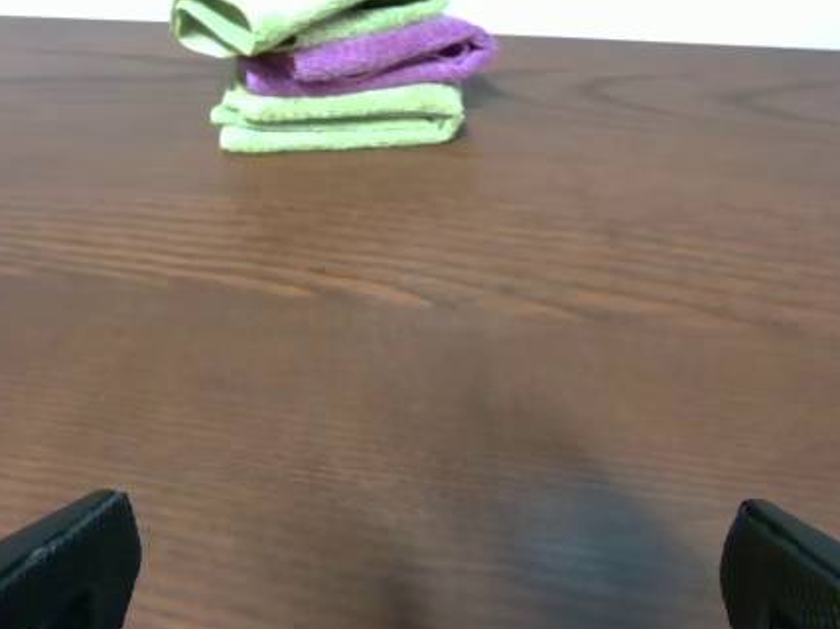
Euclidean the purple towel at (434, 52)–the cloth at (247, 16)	126 mm.
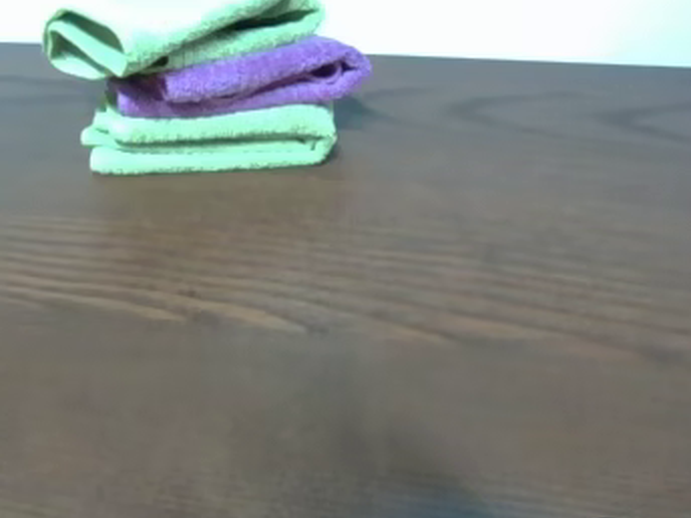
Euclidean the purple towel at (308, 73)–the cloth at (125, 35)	127 mm.
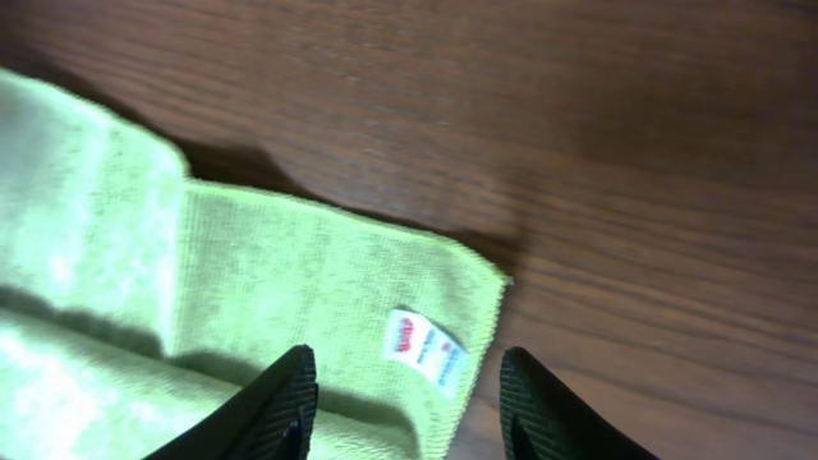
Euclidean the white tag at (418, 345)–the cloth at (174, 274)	119 mm.
